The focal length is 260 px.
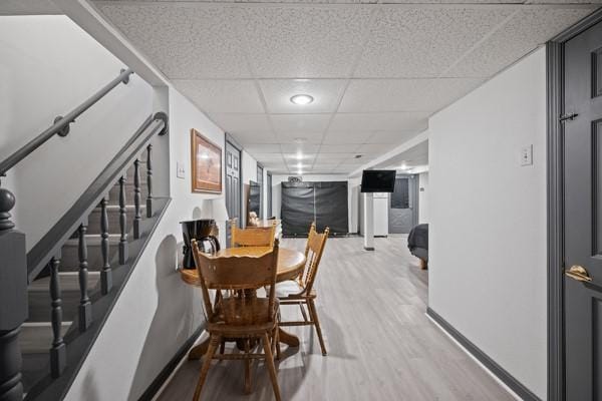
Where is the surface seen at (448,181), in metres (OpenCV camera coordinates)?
(1.41, -0.18, 2.48)

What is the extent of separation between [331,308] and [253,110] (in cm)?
238

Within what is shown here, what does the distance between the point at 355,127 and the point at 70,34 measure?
2.89 m

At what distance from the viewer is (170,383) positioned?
1.82 meters

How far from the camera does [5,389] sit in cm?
79

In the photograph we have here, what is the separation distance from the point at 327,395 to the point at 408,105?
8.06 feet

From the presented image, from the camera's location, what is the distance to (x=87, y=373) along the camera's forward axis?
120 cm

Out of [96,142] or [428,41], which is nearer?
[428,41]

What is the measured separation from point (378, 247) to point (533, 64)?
19.5ft

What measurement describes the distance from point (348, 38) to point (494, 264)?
71.7 inches

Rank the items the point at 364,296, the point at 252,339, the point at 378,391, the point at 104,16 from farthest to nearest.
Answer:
1. the point at 364,296
2. the point at 252,339
3. the point at 378,391
4. the point at 104,16

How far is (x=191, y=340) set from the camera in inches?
90.7

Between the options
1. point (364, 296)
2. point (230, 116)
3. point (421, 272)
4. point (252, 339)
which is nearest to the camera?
point (252, 339)

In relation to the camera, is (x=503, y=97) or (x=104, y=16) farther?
(x=503, y=97)

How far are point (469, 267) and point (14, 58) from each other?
373cm

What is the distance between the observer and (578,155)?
1.32 metres

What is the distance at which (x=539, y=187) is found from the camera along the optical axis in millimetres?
1542

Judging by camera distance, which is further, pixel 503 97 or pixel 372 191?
pixel 372 191

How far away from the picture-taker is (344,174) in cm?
929

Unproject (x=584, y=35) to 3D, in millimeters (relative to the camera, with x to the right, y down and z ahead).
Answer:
(1419, -826, 1302)

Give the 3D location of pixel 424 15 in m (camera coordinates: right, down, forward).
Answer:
(0.59, -0.88, 1.24)

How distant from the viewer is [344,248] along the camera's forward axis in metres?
6.96

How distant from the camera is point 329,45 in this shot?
148 cm
